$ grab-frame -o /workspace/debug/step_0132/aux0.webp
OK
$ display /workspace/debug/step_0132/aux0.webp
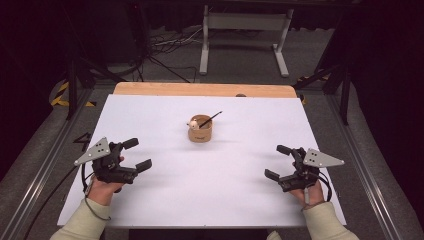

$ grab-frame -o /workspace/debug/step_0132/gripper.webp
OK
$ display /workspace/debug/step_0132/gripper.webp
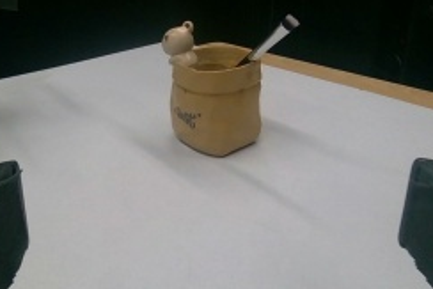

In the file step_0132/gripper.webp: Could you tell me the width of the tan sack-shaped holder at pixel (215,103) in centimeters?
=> Around 7.4 centimetres.
